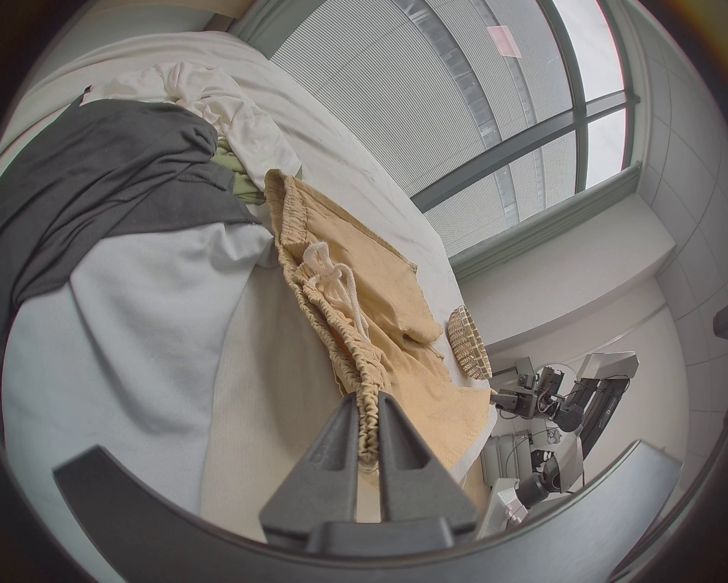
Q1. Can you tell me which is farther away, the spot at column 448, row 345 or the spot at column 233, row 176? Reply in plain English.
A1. I'd go with the spot at column 448, row 345.

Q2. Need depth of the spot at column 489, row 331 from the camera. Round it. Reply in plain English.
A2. Somewhere near 1.77 metres.

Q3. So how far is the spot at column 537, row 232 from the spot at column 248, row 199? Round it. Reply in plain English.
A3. Close to 2.24 metres.

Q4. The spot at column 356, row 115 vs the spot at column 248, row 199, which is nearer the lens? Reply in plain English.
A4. The spot at column 248, row 199 is nearer.

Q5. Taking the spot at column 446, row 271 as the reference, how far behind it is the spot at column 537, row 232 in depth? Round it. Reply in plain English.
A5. 0.35 metres farther.

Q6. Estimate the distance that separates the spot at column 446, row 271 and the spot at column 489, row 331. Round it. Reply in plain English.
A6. Approximately 1.17 metres.

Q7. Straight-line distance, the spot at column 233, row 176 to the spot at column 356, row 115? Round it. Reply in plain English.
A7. Somewhere around 1.09 metres.

